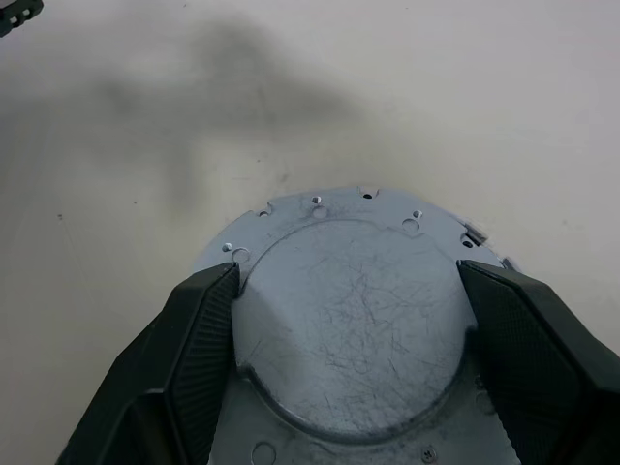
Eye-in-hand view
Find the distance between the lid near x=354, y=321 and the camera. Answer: Maybe 8.9 cm.
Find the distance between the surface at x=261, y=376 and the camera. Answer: Maybe 8.3 cm.
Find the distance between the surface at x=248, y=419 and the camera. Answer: Maybe 8.1 cm.
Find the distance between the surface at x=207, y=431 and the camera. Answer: Maybe 7.4 cm.
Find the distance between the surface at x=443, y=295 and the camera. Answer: Maybe 9.2 cm.
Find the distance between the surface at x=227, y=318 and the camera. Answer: Maybe 8.8 cm.
